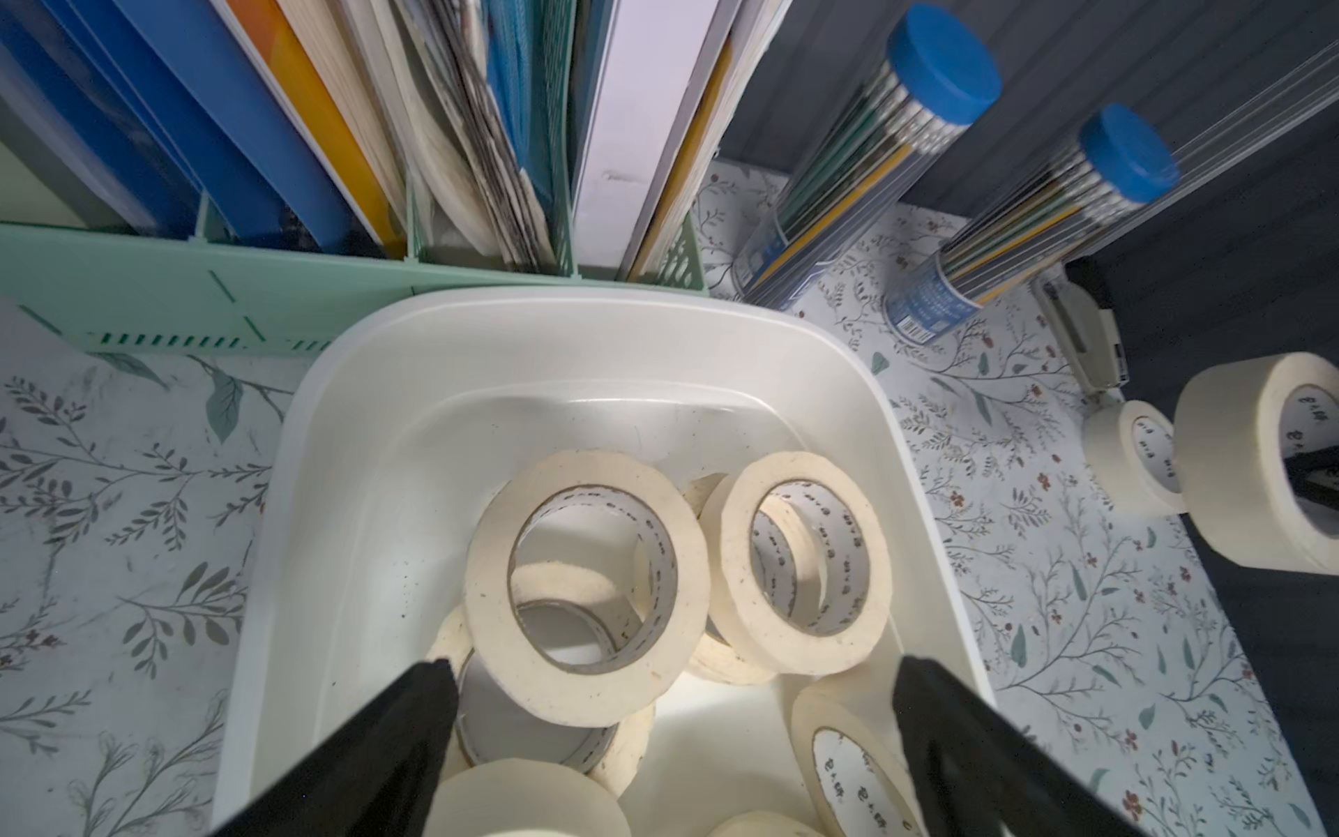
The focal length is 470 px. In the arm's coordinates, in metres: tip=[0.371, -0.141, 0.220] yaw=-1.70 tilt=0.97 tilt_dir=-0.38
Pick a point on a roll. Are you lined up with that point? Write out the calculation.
Roll: at (574, 695)
Going straight down, the gripper lands at: (568, 672)
Offset right in the image ≈ 0.003 m
Offset up in the image ≈ -0.008 m
Image right, in the arm's axes = (cos(yaw), sin(yaw)) = (cos(-1.70), sin(-1.70)) = (-0.129, -0.992)
Image up, in the arm's axes = (-sin(yaw), cos(yaw)) = (0.992, -0.129)
Move = offset right * image right + offset up * image up = 0.003 * (-0.129, -0.992) + (-0.008) * (0.992, -0.129) = (-0.008, -0.002) m
Target = tip + move = (0.371, -0.141) + (-0.008, -0.002) = (0.363, -0.143) m
Distance to move = sqrt((-0.008)^2 + (-0.002)^2) = 0.008 m
Lined up (within 0.02 m)? 0.008 < 0.02, so yes
